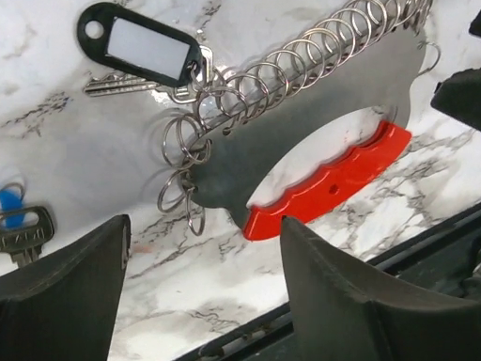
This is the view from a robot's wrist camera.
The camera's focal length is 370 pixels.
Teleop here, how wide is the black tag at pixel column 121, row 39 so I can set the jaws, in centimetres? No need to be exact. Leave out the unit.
2
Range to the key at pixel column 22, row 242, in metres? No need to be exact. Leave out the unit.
0.15
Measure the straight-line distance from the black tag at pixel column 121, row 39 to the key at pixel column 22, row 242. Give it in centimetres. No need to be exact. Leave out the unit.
9
